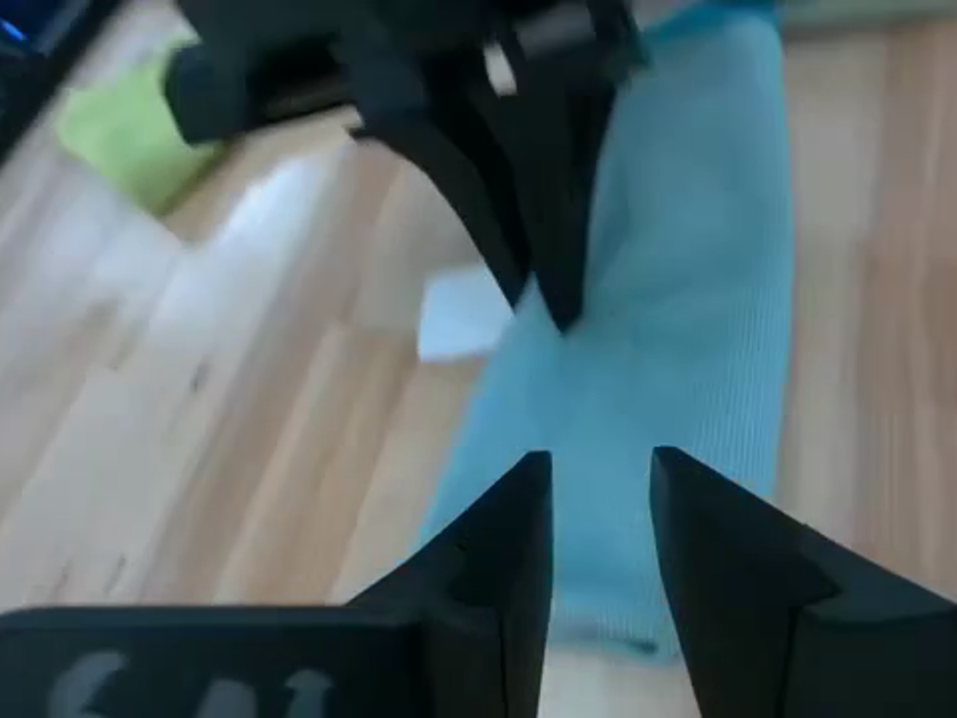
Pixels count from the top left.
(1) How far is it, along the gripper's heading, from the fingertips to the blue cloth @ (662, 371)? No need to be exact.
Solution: Approx. 8 centimetres.
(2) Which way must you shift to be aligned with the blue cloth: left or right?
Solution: Right, no doubt.
